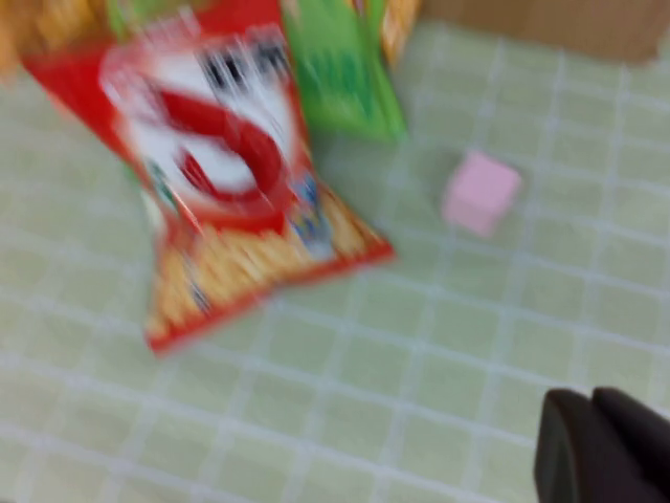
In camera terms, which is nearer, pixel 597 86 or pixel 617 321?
pixel 617 321

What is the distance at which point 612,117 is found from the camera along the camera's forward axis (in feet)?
1.605

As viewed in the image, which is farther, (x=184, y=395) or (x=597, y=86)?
(x=597, y=86)

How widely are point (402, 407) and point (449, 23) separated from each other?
31.6 centimetres

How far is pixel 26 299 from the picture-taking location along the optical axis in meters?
0.417

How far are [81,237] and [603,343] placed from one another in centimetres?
35.4

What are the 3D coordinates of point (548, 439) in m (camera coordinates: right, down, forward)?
(0.038, 0.030, 0.112)

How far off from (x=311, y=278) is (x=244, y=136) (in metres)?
0.105

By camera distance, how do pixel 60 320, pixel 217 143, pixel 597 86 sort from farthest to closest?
pixel 597 86 > pixel 60 320 > pixel 217 143

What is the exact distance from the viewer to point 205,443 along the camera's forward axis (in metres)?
0.379

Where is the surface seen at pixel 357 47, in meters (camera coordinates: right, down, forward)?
(0.017, -0.155, 0.453)

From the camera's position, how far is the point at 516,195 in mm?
457

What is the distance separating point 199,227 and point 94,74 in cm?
10.0

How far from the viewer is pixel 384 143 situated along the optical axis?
1.564ft

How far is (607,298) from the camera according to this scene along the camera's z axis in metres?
0.423

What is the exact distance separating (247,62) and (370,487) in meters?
0.251

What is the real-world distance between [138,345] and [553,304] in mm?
270

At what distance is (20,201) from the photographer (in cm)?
45.0

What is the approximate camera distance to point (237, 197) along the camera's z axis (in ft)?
1.224

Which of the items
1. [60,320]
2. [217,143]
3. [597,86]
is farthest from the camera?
[597,86]

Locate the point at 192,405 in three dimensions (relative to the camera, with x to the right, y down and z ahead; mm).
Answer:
(-86, 85, 389)

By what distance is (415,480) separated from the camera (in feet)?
1.223

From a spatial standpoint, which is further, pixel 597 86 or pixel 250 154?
pixel 597 86
